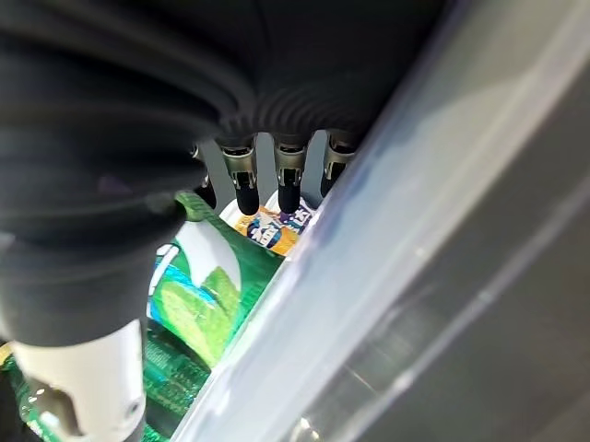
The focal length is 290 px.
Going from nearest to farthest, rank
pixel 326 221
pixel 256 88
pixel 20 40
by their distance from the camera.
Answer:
pixel 20 40, pixel 256 88, pixel 326 221

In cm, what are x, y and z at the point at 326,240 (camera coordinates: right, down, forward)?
(1.4, 0.2, 8.7)

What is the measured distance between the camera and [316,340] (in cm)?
8.0

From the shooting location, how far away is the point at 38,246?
0.048 m

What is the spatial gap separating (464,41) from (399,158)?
1.02 inches

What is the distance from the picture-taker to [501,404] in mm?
55

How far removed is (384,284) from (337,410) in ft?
0.111

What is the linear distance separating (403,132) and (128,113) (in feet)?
0.191

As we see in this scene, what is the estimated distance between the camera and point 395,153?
0.230 ft

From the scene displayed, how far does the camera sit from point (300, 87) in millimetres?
62

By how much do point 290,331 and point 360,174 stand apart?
5.2 centimetres

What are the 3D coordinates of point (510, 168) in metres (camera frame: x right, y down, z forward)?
(0.038, -0.011, 0.049)

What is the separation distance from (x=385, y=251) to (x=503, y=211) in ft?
0.076

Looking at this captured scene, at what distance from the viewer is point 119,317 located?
0.060m

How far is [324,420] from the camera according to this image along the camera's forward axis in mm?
74

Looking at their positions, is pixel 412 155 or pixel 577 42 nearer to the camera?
pixel 577 42

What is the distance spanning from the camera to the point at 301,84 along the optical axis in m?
0.061

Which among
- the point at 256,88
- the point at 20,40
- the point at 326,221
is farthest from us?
the point at 326,221

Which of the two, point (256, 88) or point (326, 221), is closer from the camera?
point (256, 88)

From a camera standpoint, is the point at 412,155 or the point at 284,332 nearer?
the point at 412,155

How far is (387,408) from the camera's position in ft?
0.204

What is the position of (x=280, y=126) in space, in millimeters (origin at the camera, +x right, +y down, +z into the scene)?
(0, -28, 74)
